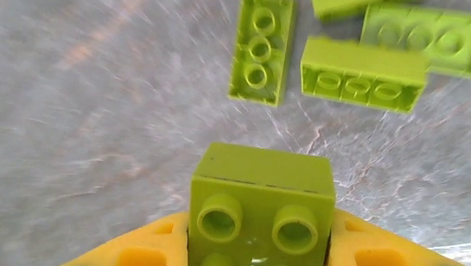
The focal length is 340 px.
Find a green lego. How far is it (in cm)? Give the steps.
Position in the image: (262, 203)
Opposite edges: (190, 218), (327, 237)
Size in the image = √((327 - 190)² + (237 - 218)²) = 138 px
Actual size ≈ 3.2 cm
Distance = focal length · actual size / size in the image = 340 · 3.2 / 138 = 7.9 cm
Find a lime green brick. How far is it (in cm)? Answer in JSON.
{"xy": [452, 36], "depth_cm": 18.2}
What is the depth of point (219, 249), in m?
0.080
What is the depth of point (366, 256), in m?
0.070
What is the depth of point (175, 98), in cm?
24.3
